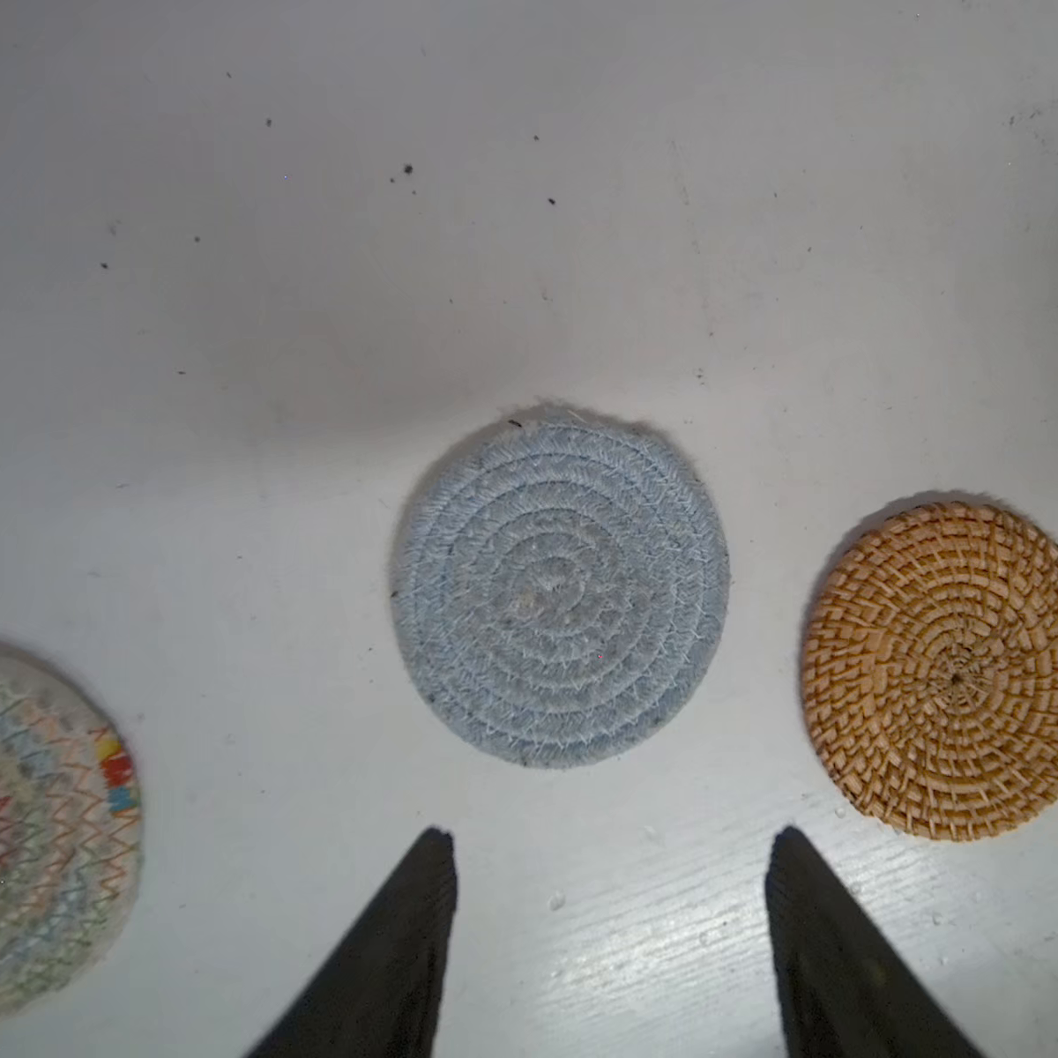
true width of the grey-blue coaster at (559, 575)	0.107 m.
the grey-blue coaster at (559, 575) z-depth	0.192 m.
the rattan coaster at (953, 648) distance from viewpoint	0.201 m.
